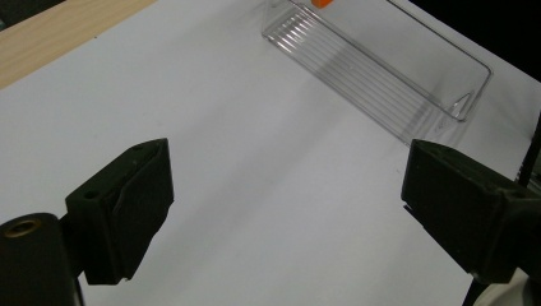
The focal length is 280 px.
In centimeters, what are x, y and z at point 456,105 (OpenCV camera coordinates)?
(22.8, -5.9, 33.7)

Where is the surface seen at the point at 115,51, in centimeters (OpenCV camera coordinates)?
(-18.6, -12.2, 32.9)

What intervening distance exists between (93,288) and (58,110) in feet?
0.61

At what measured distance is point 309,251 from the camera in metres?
0.27

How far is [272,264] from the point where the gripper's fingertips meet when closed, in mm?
183

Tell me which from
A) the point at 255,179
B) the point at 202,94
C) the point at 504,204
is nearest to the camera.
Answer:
the point at 504,204

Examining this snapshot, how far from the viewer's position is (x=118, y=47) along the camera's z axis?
0.33 m

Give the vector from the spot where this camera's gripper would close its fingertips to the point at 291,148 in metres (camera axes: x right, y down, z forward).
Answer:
(0.014, -0.007, 0.202)

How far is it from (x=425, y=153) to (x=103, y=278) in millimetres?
95

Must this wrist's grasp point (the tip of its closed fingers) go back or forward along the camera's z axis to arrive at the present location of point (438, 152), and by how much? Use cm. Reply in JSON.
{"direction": "back", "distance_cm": 2.7}

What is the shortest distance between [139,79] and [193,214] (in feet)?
0.56

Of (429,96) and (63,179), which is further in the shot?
(429,96)

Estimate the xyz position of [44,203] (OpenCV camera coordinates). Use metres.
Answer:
(-0.209, 0.046, 0.253)

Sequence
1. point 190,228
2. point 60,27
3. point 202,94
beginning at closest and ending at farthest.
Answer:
point 190,228 < point 202,94 < point 60,27

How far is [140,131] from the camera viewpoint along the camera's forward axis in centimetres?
29.5

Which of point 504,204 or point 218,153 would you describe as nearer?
point 504,204

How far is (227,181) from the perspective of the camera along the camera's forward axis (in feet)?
0.94

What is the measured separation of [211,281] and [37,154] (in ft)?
0.69

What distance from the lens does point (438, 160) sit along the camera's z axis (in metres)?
0.08

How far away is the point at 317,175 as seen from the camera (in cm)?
30.6

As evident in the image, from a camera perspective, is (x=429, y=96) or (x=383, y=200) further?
(x=429, y=96)

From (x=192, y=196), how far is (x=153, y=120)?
0.10 metres

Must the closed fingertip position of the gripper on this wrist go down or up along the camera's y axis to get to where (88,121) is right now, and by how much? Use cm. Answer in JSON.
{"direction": "up", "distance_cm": 3.5}

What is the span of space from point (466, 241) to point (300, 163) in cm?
23.7

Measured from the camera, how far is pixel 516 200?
62 millimetres

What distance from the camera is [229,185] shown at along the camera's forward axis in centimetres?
28.7

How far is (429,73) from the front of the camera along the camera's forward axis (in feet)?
1.29
